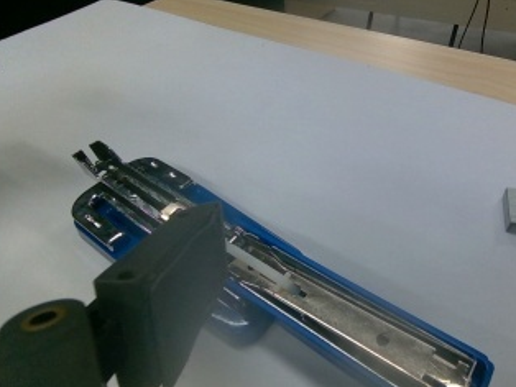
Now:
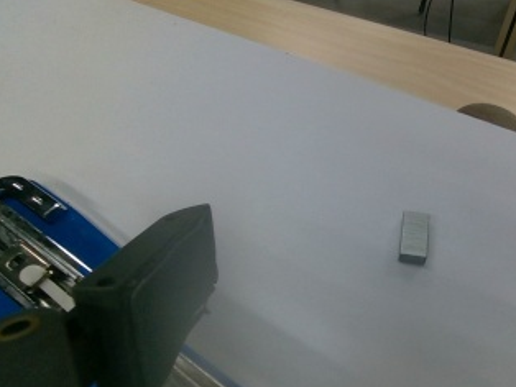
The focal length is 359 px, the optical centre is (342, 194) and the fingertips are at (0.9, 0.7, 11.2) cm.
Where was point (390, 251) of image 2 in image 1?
[496, 221]
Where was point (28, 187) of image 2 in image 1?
[163, 166]
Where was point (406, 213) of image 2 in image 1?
[509, 190]
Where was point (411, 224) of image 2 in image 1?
[515, 198]
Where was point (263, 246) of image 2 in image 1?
[379, 218]
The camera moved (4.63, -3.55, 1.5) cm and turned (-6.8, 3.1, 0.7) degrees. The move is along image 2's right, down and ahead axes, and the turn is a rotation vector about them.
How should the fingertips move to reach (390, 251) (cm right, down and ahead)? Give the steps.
Match in image 1: (496, 221)
Lens distortion: small
With the camera's turn undone = (496, 221) rotated by (6.8, -3.1, -0.7) degrees = (473, 176)
Disparity in x = 473 - 390 = 83 px
Pixels from centre = 473 - 342 = 131 px
Depth = (focal length · move right - pixels from centre · move ahead) / disparity = (359 · 4.63 - 131 · 1.5) / 83 = (1662.17 - 196.5) / 83 = 1465.67 / 83 = 17.7 cm
Right of the camera = (x - centre x) · depth / focal length = (390 - 342) · 17.7 / 359 = 2.4 cm
Down from the camera = (y - centre y) · depth / focal length = (251 - 194) · 17.7 / 359 = 2.8 cm
Offset = (right, down, depth) - fingertips = (2.4, 2.8, 17.7) - (0.9, 0.7, 11.2) = (1.5, 2.1, 6.5) cm
Would the fingertips close on that exact spot? no
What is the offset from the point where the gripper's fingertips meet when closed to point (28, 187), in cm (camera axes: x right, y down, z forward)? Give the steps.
Match in image 1: (163, 166)
Lens distortion: small
With the camera's turn undone = (163, 166) rotated by (6.8, -3.1, -0.7) degrees = (134, 123)
Disparity in x = 134 - 28 = 106 px
Pixels from centre = 134 - 342 = -208 px
Depth = (focal length · move right - pixels from centre · move ahead) / disparity = (359 · 4.63 - (-208) · 1.5) / 106 = (1662.17 - (-312)) / 106 = 1974.17 / 106 = 18.6 cm
Right of the camera ≈ -16.5 cm
Down from the camera ≈ -0.4 cm
Offset = (right, down, depth) - fingertips = (-16.5, -0.4, 18.6) - (0.9, 0.7, 11.2) = (-17.4, -1.1, 7.4) cm
Would the fingertips close on that exact spot? no
